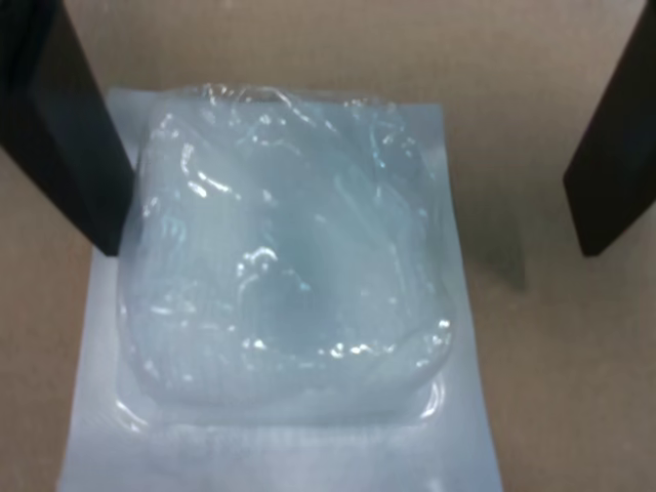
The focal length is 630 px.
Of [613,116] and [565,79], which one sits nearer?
[613,116]

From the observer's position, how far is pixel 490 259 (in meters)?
0.132

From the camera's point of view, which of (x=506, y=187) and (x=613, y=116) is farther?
(x=506, y=187)

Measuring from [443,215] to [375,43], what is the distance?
0.050 meters

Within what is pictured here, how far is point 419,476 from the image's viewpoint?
0.108 metres

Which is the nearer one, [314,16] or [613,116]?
[613,116]

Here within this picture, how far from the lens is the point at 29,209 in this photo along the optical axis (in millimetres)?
122

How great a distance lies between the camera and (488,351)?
12.3cm

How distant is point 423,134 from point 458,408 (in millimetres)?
61

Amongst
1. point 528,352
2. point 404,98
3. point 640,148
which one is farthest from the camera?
point 404,98

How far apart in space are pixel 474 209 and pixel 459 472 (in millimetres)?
55

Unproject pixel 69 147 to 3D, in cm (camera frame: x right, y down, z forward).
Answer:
(-3.7, -1.4, 9.0)

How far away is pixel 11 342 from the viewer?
11.0 cm

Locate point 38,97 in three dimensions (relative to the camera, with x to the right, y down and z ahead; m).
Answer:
(-0.037, -0.019, 0.081)

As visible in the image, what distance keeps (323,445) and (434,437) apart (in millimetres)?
20

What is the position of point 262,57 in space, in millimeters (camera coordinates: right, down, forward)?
(-16, -43, 147)

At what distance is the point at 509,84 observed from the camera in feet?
0.506

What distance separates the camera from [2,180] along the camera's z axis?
0.124m

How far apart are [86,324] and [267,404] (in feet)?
0.118

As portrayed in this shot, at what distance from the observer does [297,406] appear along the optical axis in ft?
0.342

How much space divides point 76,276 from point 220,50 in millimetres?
62

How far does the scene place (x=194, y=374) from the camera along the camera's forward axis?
9.9 cm

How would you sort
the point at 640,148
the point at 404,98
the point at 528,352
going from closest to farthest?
the point at 640,148 → the point at 528,352 → the point at 404,98
